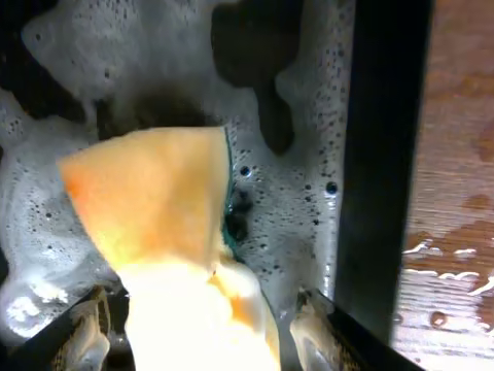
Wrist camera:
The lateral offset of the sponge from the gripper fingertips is 1.3 centimeters to the left.
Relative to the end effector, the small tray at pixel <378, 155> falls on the right.
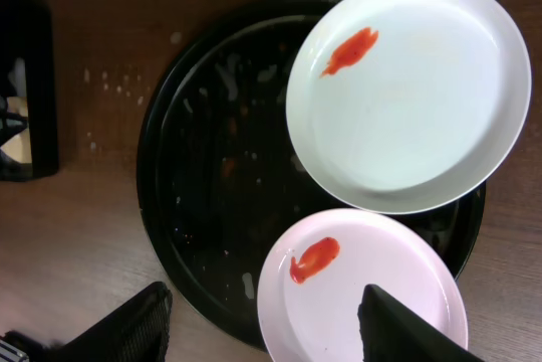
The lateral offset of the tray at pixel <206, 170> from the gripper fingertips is 6.8 centimeters to the left.
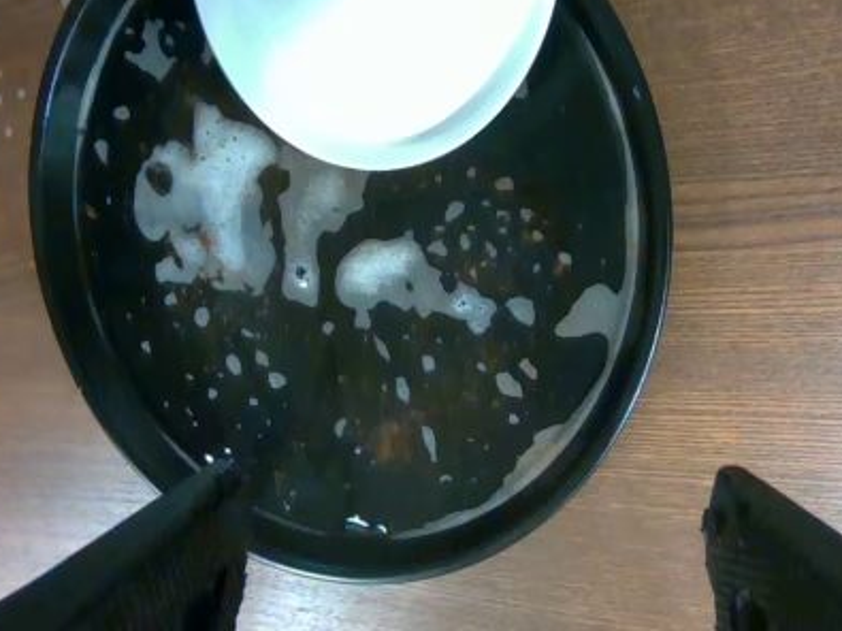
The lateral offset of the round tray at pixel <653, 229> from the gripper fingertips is 7.2 centimeters to the right.
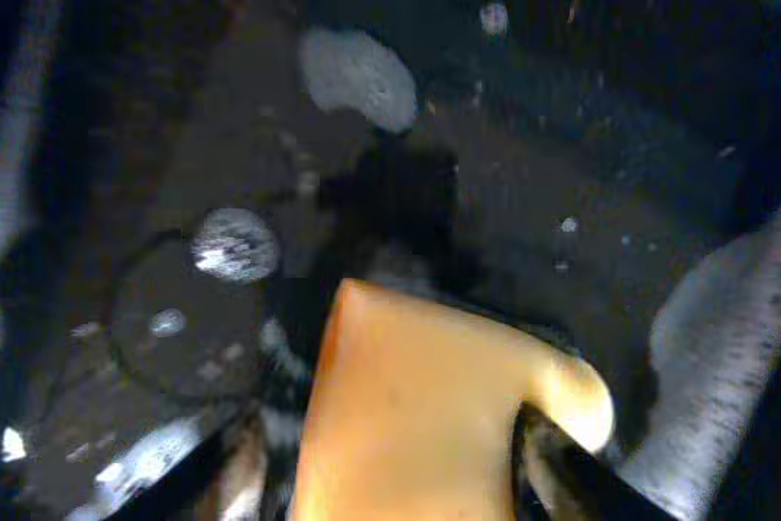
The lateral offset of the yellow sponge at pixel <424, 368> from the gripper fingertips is 0.7 centimeters to the right.
